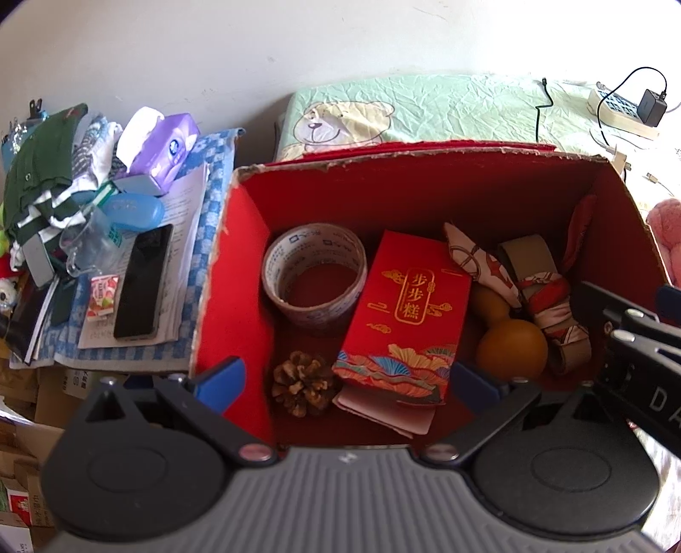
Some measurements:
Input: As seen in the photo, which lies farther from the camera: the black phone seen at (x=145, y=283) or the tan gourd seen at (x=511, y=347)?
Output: That would be the black phone.
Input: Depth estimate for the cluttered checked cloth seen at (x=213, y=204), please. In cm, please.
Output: 40.1 cm or so.
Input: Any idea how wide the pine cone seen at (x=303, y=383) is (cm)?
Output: Looks like 4.7 cm.
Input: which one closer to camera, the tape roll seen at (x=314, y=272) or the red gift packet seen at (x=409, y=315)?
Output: That would be the red gift packet.
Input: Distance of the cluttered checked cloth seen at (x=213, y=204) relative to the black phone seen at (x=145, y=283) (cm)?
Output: Looks like 14.3 cm.
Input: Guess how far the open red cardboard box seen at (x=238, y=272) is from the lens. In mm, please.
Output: 207 mm.
